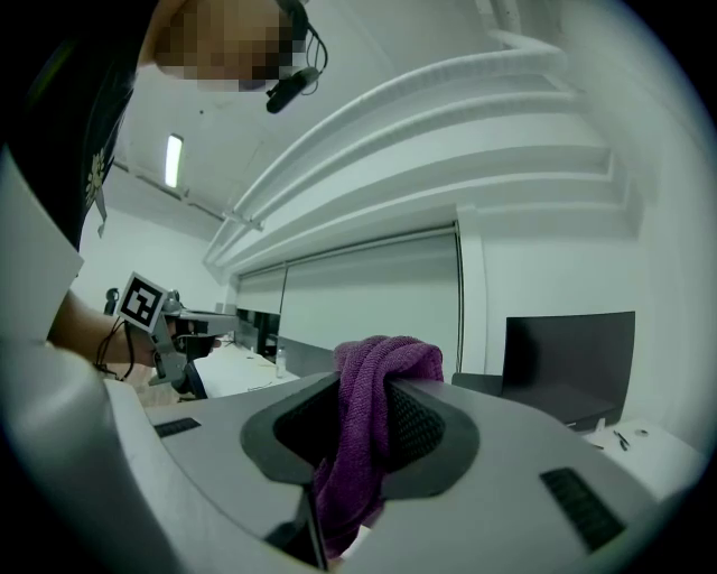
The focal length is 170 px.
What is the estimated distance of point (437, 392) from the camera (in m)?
0.072

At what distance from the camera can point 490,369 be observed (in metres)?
0.560

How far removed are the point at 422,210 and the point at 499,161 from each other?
19.55 inches

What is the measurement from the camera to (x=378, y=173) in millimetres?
931

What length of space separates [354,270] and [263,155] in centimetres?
210.4

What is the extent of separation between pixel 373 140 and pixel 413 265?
2.360 ft

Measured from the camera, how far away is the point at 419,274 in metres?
0.992

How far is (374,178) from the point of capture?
938mm

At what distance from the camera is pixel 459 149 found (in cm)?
65.6

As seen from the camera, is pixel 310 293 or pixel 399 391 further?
pixel 310 293

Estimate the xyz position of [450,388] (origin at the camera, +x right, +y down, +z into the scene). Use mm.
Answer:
(47, 54, 76)

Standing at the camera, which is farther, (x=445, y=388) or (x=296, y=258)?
(x=296, y=258)

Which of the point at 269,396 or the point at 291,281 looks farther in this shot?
the point at 291,281

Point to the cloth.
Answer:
(364, 448)

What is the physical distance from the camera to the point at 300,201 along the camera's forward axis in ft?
4.549

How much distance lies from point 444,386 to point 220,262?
12.881 ft

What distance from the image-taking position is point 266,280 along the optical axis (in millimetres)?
2103

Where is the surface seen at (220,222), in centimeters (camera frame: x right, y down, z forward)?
(-308.5, -140.5, 292.9)
